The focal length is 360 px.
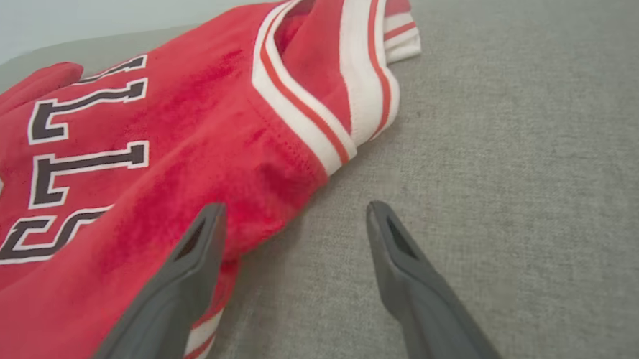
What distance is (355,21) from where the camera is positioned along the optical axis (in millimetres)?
157

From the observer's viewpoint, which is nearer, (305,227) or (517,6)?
(305,227)

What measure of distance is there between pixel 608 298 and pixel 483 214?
41mm

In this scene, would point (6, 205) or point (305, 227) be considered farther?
point (6, 205)

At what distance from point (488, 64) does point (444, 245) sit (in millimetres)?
109

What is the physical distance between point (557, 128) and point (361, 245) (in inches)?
3.65

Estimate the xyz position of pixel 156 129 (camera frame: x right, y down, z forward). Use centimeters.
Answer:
(-7.5, -2.3, 16.2)

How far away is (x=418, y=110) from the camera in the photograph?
163mm

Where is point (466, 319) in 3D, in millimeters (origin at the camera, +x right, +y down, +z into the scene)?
(28, 27, 69)

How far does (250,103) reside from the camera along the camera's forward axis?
136 millimetres

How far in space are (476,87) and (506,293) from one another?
0.100 metres

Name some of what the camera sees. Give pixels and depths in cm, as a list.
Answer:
- collar (337, 54): 14.8 cm

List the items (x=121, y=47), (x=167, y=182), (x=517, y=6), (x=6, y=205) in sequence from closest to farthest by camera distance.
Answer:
(x=167, y=182), (x=6, y=205), (x=517, y=6), (x=121, y=47)

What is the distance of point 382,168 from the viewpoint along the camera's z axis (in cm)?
14.4

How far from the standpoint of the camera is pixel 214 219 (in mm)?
95

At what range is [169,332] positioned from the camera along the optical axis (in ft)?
0.222

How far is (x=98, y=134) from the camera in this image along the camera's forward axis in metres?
0.162

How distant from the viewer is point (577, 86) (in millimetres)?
155
